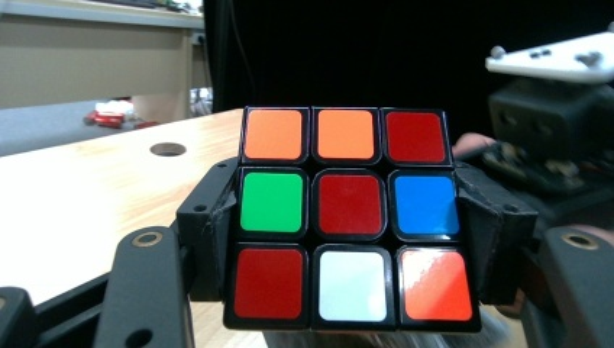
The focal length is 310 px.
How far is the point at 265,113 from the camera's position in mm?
106

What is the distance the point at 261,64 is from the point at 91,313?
1.479m

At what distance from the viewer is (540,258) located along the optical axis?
2.57 inches

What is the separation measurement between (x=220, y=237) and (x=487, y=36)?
43.52 inches

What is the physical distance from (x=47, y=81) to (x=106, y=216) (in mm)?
1375

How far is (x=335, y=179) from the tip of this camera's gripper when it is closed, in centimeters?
2.1

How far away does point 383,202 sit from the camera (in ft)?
0.292

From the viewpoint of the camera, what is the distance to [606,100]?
0.428 feet

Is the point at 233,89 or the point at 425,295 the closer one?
the point at 425,295

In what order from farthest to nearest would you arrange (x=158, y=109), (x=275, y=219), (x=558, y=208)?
(x=158, y=109) > (x=558, y=208) > (x=275, y=219)

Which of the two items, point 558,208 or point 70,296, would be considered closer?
point 70,296

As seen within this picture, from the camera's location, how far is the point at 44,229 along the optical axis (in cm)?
27.3

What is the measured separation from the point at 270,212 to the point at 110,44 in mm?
1705

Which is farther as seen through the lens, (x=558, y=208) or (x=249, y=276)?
(x=558, y=208)

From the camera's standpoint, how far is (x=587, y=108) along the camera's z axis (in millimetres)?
133

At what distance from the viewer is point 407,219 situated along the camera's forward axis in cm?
8.8

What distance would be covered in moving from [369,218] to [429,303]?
26mm

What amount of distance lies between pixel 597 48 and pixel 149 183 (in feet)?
1.276

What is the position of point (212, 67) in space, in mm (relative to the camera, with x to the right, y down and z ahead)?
(-441, -501, 1481)

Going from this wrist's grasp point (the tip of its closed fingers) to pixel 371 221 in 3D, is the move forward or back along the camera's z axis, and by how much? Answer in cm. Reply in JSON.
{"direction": "back", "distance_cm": 2.5}

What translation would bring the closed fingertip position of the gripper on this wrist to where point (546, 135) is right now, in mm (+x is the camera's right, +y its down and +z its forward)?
(103, -24, 35)

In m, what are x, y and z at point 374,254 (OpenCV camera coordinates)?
(0.018, 0.021, 0.083)

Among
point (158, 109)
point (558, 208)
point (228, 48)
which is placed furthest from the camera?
point (158, 109)

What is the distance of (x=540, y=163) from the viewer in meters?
0.160

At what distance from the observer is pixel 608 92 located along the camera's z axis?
5.08 inches

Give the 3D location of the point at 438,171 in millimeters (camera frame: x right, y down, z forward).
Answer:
(40, 0, 94)

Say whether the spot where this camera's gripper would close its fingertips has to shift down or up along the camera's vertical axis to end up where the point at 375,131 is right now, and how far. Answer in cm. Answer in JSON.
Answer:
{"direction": "up", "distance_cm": 2.0}
